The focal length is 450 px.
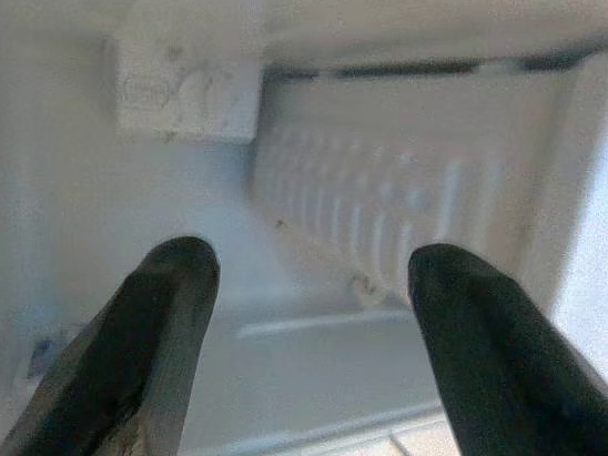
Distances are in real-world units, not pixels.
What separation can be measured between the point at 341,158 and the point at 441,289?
0.161 m

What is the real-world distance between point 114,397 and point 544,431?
0.055m

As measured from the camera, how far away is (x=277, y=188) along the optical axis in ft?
0.989

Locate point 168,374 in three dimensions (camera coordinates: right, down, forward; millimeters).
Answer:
(-20, 22, 67)

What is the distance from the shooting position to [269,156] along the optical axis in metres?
0.311

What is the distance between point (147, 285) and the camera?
0.244ft

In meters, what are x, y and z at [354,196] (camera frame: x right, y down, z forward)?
(0.025, -0.016, 0.226)

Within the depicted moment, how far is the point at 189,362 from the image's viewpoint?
3.09 inches

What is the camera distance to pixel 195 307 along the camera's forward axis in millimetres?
81

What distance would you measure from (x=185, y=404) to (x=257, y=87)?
0.256 meters

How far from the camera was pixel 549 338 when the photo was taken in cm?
6.7

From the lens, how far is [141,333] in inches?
2.54

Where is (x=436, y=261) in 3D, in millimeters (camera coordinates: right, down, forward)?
(27, 7, 91)

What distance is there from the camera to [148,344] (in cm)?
6.3

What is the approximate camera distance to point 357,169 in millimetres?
224
